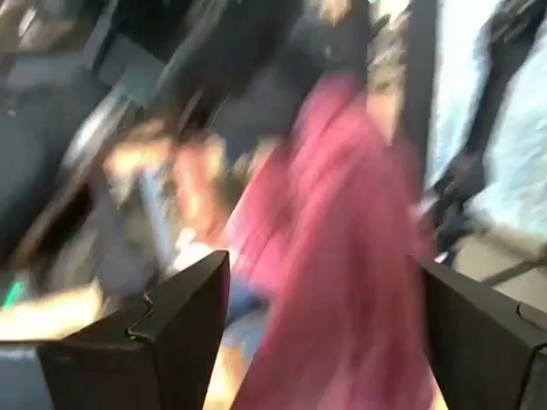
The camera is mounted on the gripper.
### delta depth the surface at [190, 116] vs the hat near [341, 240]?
I'd say 0.023m.

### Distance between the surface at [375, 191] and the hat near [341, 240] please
About 0.017m, straight-line.

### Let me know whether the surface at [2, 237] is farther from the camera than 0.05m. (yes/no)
Yes.

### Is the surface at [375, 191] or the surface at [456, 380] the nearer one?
The surface at [456, 380], by the look of it.

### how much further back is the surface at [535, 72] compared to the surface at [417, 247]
I'd say 1.807m.

